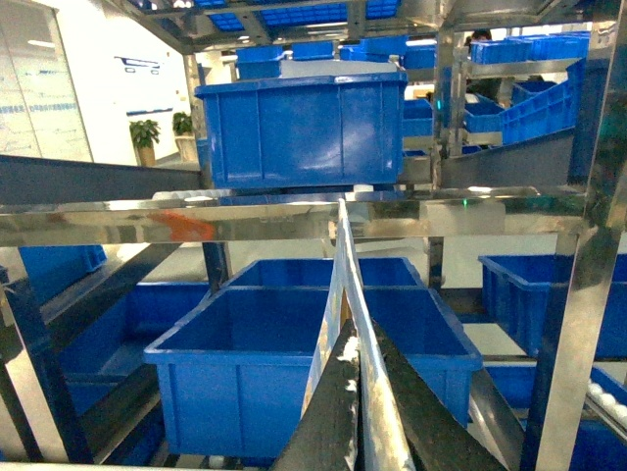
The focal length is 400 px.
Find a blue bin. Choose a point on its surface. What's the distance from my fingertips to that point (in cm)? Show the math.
Where the fingertips would meet: at (357, 332), depth ≈ 10.0 cm
Blue bin: at (351, 112), depth ≈ 63.1 cm
Ahead = object depth - fingertip depth = 63.1 - 10.0 = 53.1 cm
Right of the fingertips ≈ 3.6 cm
Down from the fingertips ≈ -23.1 cm
Straight-line distance = sqrt(ahead^2 + right^2 + down^2) = sqrt(53.1^2 + 3.6^2 + (-23.1)^2) = 58.0 cm
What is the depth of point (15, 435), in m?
0.52
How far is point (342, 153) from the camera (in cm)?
64.8
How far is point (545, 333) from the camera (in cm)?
42.6
